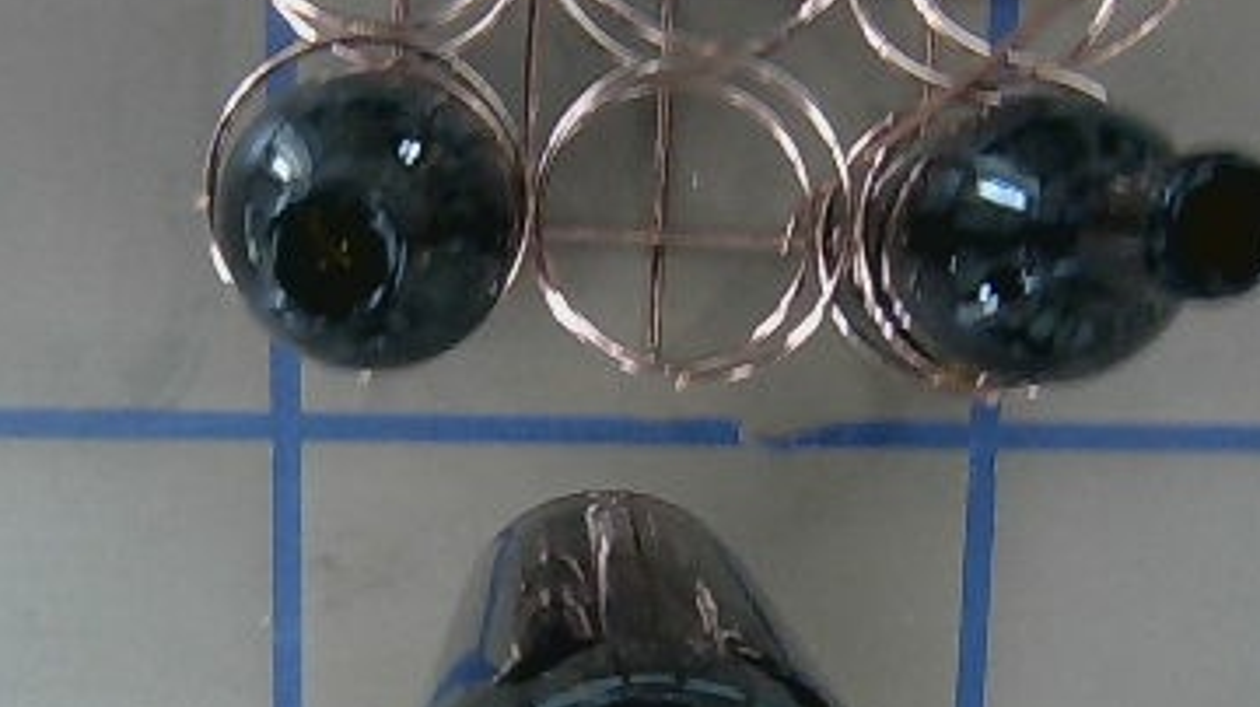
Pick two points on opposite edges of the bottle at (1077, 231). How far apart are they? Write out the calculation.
Physical size ~ 6.7 cm
Opposite edges: (1009, 103), (1138, 347)
Size in the image = sqrt((1138 - 1009)**2 + (347 - 103)**2) = 276 px
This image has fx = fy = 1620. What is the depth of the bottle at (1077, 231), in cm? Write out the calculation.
Distance = focal length * physical size / size in the image = 1620 * 6.7 / 276 = 39.3 cm
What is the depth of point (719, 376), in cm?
54.0
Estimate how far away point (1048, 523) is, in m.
0.559
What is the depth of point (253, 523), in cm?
54.9
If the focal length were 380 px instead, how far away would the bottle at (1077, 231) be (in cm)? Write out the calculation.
Distance = focal length * physical size / size in the image = 380 * 6.7 / 276 = 9.2 cm
